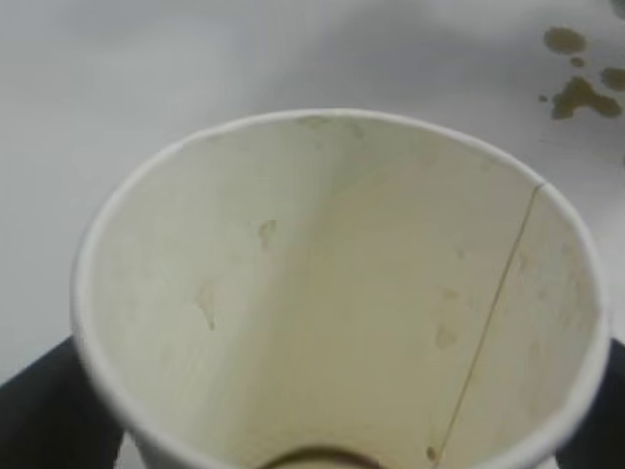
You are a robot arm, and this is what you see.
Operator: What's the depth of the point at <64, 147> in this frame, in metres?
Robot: About 0.273 metres.
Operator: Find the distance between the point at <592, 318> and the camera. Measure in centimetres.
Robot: About 9.7 centimetres.
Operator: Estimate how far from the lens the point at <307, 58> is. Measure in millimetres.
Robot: About 294 millimetres.
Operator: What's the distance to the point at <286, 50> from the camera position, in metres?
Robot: About 0.297 metres.
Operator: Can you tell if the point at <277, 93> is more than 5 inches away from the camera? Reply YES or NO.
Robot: YES.
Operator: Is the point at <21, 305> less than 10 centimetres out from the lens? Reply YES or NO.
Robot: NO.
